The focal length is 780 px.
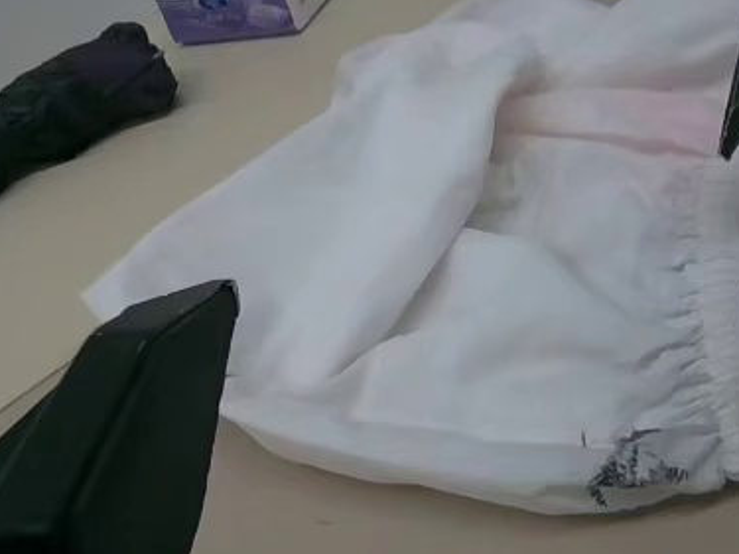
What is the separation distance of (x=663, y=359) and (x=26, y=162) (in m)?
0.420

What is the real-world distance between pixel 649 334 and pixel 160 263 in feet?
0.662

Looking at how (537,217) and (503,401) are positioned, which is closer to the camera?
(503,401)

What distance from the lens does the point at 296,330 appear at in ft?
1.036

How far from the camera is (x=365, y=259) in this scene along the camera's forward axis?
12.92 inches

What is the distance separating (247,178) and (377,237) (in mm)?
77

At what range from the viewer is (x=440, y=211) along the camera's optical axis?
0.330 meters

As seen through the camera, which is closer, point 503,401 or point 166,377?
point 166,377

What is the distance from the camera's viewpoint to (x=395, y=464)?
24.7 centimetres

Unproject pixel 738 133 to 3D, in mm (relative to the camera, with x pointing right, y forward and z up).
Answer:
(133, 270, 52)

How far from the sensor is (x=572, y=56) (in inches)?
16.02

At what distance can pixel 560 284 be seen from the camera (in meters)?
0.296

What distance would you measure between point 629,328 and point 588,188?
0.278 ft

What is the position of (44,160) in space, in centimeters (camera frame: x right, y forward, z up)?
(-21.1, 51.7, 7.7)

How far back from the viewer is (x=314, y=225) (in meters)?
0.350

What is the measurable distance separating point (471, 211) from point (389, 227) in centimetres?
3.8

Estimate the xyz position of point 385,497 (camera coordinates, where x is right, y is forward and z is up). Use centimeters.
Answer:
(0.5, 25.5, -7.2)

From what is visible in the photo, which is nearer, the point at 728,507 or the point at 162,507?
the point at 162,507

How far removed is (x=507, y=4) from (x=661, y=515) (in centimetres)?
34.9

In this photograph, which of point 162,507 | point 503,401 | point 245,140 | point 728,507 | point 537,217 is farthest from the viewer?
point 245,140

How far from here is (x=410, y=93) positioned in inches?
15.03

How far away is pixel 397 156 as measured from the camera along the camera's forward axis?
35.6 centimetres

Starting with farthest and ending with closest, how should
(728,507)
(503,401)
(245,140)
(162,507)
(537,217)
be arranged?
(245,140) > (537,217) > (503,401) > (728,507) > (162,507)
